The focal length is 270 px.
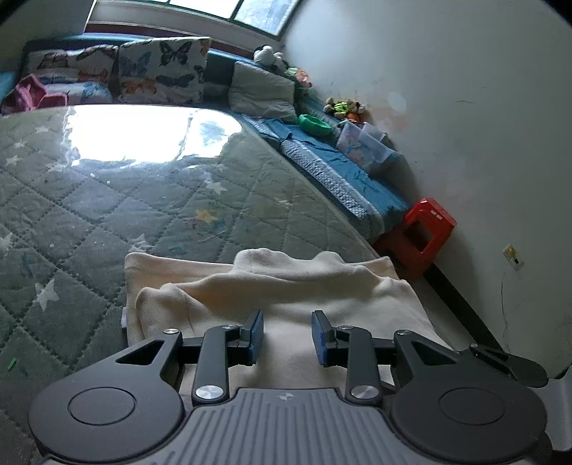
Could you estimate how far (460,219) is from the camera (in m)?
1.582

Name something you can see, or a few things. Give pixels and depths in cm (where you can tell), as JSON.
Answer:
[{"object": "red stool", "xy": [425, 229], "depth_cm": 155.8}, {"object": "cream garment", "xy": [279, 286], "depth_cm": 19.3}, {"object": "clear box", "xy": [361, 142]}, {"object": "quilted green table cover", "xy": [107, 215], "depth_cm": 19.3}]

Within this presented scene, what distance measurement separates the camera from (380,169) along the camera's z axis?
176.5cm

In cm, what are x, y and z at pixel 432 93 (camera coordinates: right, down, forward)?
(108.6, -118.9, 149.6)

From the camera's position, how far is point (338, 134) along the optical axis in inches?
74.69

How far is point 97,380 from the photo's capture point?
0.056 metres

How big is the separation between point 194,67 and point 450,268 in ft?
7.501

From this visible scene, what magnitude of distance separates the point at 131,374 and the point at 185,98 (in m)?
1.844

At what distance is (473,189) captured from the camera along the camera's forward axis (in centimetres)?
147.0

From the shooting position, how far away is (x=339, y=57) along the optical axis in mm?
1946

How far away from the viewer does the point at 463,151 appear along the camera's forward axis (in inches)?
57.35

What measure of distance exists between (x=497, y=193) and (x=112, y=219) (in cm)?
199.3

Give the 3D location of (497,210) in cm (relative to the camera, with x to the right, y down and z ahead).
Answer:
(143.6, -29.0, 137.0)

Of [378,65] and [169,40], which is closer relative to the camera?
[169,40]

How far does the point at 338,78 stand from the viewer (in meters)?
2.026

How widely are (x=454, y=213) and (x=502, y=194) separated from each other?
16.16 inches

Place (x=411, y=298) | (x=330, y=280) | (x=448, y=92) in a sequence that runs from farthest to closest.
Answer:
(x=448, y=92) → (x=411, y=298) → (x=330, y=280)

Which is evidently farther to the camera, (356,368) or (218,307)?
(218,307)
